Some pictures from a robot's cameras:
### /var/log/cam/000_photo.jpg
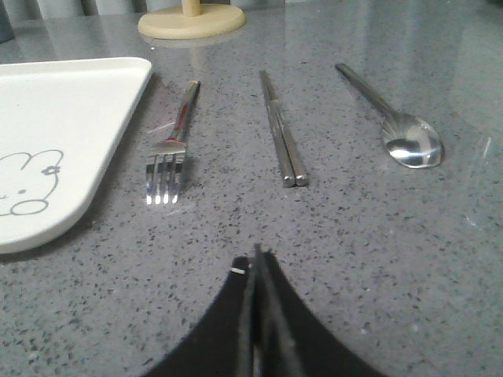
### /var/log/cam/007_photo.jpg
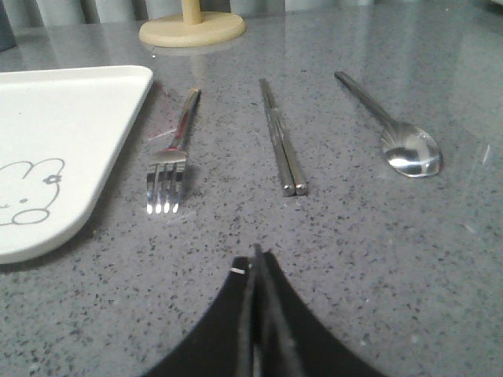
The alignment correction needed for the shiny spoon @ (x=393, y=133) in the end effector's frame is 3.9 in to the right and 0.1 in up.
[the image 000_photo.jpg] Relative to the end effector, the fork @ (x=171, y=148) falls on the left.
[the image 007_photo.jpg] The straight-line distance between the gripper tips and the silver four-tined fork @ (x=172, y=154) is 5.9 in.
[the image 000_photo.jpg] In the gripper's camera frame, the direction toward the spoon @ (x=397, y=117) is up.
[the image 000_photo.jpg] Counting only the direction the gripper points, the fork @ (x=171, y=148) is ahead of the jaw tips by 5.4 in.
